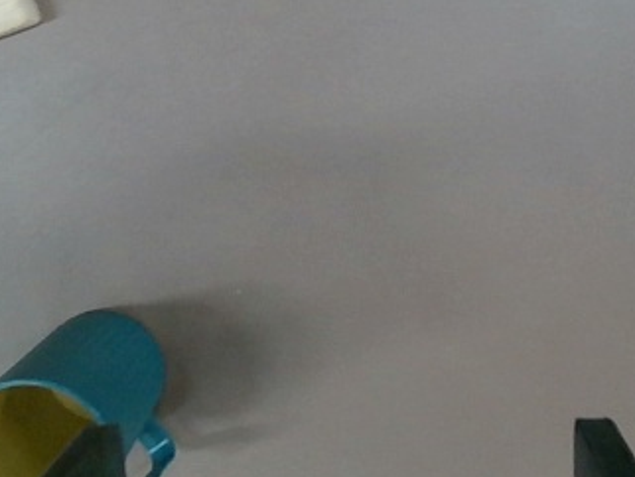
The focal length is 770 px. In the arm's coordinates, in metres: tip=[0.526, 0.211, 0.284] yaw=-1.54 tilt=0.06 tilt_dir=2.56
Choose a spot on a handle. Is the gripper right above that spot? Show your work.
Handle: pixel (152, 438)
Going straight down, the gripper lands at: (395, 177)
Gap right in the picture ≈ -0.146 m
Gap up in the picture ≈ -0.153 m
Picture right, in the arm's axes = (cos(yaw), sin(yaw)) = (cos(-1.54), sin(-1.54)) = (0.031, -1.000)
Picture up, in the arm's axes = (-sin(yaw), cos(yaw)) = (1.000, 0.031)
Move = gap right × picture right + gap up × picture up = -0.146 × (0.031, -1.000) + (-0.153) × (1.000, 0.031) = (-0.158, 0.141) m
Goal = tip + move = (0.526, 0.211) + (-0.158, 0.141) = (0.368, 0.352) m
Distance to move = √((-0.158)² + 0.141²) = 0.212 m
Lined up (within 0.02 m)? 0.212 ≥ 0.02, so no
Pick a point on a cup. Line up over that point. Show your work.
Cup: pixel (95, 371)
Going straight down, the gripper lands at: (395, 177)
Gap right in the picture ≈ -0.154 m
Gap up in the picture ≈ -0.086 m
Picture right, in the arm's axes = (cos(yaw), sin(yaw)) = (cos(-1.54), sin(-1.54)) = (0.031, -1.000)
Picture up, in the arm's axes = (-sin(yaw), cos(yaw)) = (1.000, 0.031)
Move = gap right × picture right + gap up × picture up = -0.154 × (0.031, -1.000) + (-0.086) × (1.000, 0.031) = (-0.091, 0.151) m
Goal = tip + move = (0.526, 0.211) + (-0.091, 0.151) = (0.435, 0.362) m
Distance to move = √((-0.091)² + 0.151²) = 0.176 m
Lined up before moving (within 0.02 m)? 0.176 ≥ 0.02, so no
